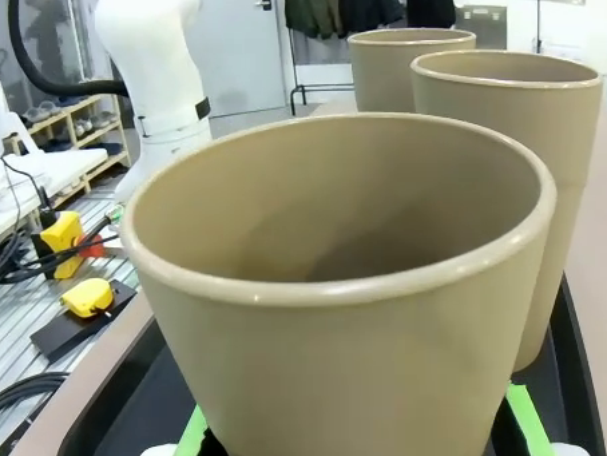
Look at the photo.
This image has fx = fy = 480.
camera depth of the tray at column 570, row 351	0.8 feet
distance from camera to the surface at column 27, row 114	8.8 feet
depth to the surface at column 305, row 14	11.8 feet
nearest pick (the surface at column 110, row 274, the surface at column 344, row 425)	The surface at column 344, row 425
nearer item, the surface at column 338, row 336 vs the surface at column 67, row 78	The surface at column 338, row 336
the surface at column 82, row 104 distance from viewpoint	9.5 feet
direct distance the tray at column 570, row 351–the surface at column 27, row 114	10.5 feet
